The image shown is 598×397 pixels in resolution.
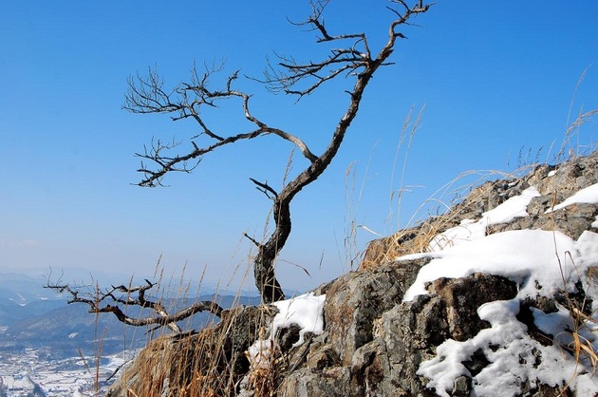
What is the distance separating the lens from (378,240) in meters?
3.80

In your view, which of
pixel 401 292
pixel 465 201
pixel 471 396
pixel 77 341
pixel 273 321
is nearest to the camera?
pixel 471 396

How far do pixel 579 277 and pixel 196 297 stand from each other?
1.96m

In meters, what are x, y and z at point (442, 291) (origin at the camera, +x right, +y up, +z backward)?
(0.65, -0.42, -2.03)

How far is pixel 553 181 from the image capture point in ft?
12.2

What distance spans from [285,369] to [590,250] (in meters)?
1.60

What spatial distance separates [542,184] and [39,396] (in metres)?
55.0

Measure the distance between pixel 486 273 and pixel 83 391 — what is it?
216cm

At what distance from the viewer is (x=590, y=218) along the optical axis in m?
2.29

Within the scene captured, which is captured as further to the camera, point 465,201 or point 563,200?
point 465,201

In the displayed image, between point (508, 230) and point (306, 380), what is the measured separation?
1.54 meters

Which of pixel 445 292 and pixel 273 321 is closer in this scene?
pixel 445 292

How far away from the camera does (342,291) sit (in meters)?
2.42

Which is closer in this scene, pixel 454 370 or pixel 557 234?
pixel 454 370

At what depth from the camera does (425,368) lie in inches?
71.3

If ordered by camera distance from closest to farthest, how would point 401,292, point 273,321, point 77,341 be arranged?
point 401,292, point 273,321, point 77,341

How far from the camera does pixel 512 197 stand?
12.1ft

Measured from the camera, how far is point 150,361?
94.4 inches

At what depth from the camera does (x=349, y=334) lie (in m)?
2.12

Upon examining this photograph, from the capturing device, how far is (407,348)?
1889 millimetres

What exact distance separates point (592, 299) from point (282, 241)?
313cm

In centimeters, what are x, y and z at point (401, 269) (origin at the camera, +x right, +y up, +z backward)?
(53, -37, -231)

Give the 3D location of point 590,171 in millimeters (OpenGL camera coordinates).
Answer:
(2208, 204, -3372)
